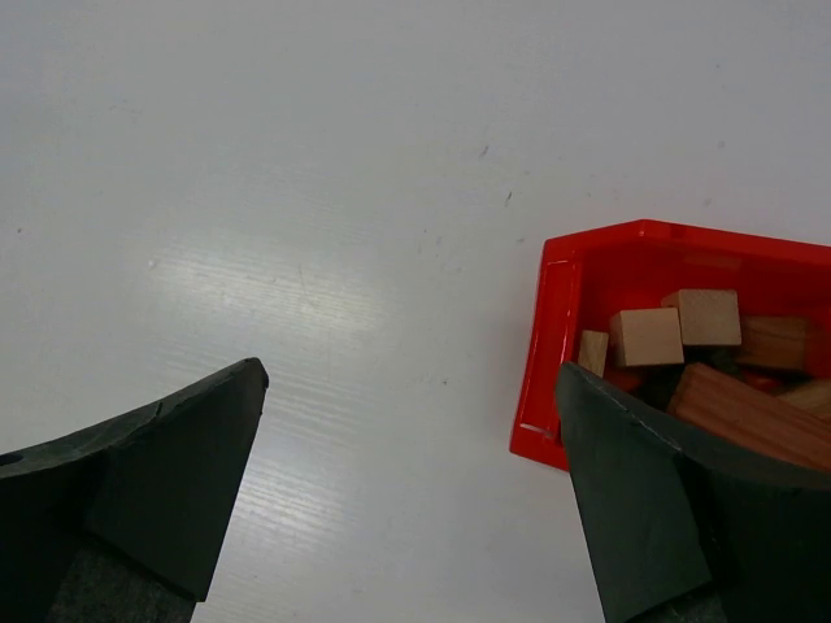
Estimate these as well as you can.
Relative to the reddish-brown bar at pixel (747, 409), the gripper is on the left.
direction to move the reddish-brown bar at pixel (747, 409) to reach the red plastic bin at pixel (544, 340), left or right: left
